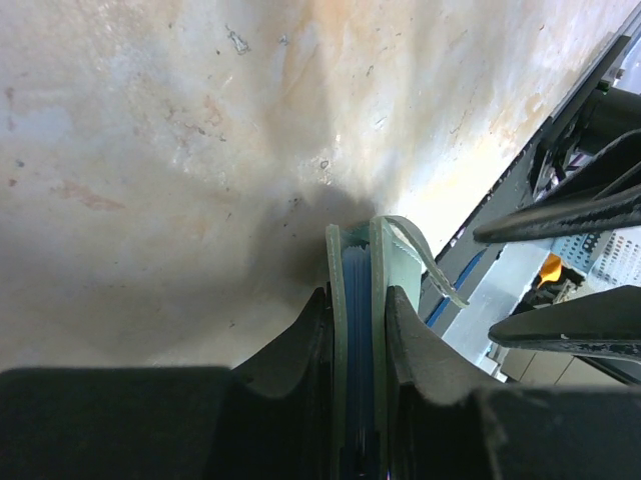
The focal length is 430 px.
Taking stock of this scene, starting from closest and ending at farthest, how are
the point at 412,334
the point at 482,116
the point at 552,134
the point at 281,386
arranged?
the point at 281,386 < the point at 412,334 < the point at 482,116 < the point at 552,134

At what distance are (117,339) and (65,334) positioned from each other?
12 mm

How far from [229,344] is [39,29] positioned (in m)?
0.092

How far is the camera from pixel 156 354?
0.108 m

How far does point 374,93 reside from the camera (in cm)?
12.6

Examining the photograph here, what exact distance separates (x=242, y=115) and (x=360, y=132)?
47mm

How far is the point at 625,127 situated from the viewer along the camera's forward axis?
0.342 m

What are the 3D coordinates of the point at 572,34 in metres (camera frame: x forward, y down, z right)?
(0.263, -0.133, 0.162)

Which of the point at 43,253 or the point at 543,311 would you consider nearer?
the point at 43,253

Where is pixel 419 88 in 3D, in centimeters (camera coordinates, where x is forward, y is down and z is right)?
(14.5, -5.2, 3.4)

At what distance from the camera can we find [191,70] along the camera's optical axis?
3.12 inches

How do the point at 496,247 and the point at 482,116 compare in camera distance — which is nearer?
the point at 482,116

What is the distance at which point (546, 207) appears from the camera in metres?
0.138

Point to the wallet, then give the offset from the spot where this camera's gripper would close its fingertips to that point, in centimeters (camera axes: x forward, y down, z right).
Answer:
[357, 262], offset (-3.1, -1.3, -0.4)

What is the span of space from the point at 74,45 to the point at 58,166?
0.018 meters

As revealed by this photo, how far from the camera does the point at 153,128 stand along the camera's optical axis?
79 mm

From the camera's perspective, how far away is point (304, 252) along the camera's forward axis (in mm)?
138

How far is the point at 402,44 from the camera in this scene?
12.5cm
